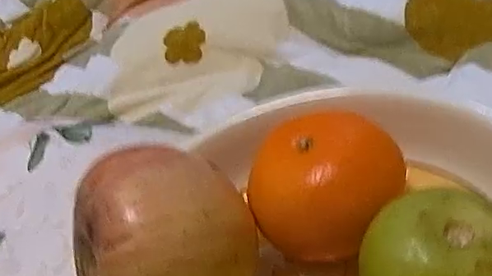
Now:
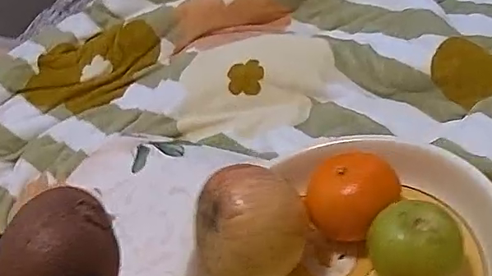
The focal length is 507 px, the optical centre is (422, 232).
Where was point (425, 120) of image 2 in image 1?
[401, 78]
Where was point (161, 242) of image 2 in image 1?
[56, 270]
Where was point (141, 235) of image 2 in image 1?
[33, 260]
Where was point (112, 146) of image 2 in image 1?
[10, 137]
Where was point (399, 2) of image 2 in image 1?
out of view
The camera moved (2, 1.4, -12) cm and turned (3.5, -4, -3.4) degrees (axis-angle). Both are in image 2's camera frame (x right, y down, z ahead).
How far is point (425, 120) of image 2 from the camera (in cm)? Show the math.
Match in image 1: (401, 78)
Lens distortion: too large to triangulate
Depth by eye ≈ 66.7 cm
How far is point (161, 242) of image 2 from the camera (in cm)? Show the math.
Match in image 1: (56, 270)
Lens distortion: too large to triangulate
Depth by eye ≈ 33.9 cm
